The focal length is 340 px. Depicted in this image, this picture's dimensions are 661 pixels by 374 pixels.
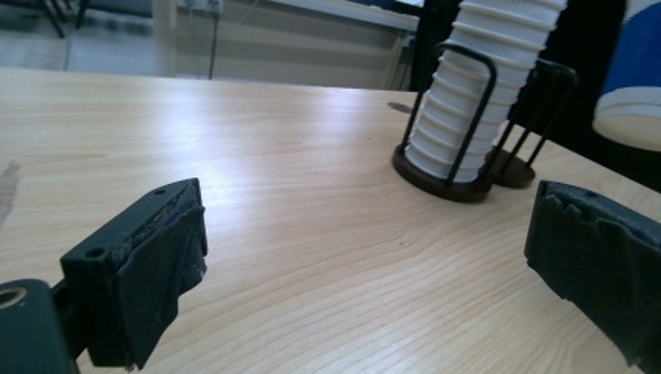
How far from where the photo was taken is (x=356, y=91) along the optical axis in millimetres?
589

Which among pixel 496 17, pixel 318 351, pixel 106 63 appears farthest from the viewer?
pixel 106 63

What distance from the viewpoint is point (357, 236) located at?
0.246 meters

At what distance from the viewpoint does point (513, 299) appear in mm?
227

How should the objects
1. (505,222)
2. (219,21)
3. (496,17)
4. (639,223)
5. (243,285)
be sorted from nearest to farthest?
(639,223), (243,285), (496,17), (505,222), (219,21)

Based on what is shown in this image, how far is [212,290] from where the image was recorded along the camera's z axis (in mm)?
178

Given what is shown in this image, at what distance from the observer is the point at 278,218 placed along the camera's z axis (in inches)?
9.49

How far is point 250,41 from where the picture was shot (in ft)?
4.924

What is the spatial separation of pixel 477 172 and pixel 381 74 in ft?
5.777

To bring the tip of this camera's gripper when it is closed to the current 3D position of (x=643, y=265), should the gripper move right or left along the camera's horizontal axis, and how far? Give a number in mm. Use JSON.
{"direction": "right", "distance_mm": 48}

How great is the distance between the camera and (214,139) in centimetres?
31.9

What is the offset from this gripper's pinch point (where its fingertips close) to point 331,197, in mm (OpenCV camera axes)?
(-9, 6, 170)

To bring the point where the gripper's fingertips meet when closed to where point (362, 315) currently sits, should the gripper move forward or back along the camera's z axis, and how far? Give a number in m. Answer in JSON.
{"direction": "forward", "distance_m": 0.075}

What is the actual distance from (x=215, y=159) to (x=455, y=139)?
0.709 ft

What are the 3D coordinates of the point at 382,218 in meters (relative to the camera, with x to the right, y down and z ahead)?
(0.042, 0.025, 0.272)

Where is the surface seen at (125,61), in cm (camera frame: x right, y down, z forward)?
(-143.3, -87.9, 234.4)

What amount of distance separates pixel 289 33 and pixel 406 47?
2.331 ft

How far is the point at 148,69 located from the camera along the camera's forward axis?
7.606 feet

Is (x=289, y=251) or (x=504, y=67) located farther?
(x=504, y=67)

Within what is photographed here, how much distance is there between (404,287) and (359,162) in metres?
0.163

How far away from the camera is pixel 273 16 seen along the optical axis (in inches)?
58.84

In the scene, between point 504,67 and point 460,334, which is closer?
point 460,334

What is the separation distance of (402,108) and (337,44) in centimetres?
132.2

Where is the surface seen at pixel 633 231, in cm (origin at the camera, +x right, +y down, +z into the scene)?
(5.9, 0.9, 6.5)

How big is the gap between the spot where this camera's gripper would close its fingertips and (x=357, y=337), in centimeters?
9.9

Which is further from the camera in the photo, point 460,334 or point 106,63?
point 106,63

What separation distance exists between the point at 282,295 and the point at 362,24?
1.805 metres
